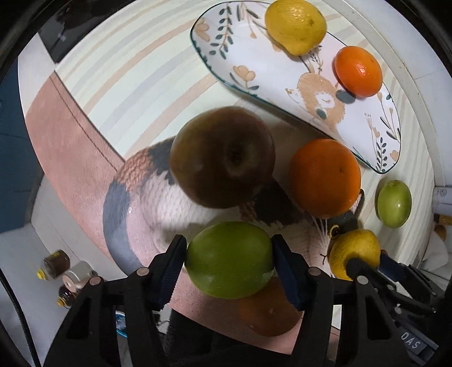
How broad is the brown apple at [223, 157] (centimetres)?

About 6 centimetres.

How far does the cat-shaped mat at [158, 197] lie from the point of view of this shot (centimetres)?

About 13 centimetres.

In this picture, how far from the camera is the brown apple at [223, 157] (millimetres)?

About 81 millimetres.

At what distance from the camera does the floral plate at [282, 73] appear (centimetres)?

About 13 centimetres.

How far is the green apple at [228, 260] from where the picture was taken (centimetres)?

About 9 centimetres.

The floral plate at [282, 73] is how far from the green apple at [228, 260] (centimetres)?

About 17 centimetres.

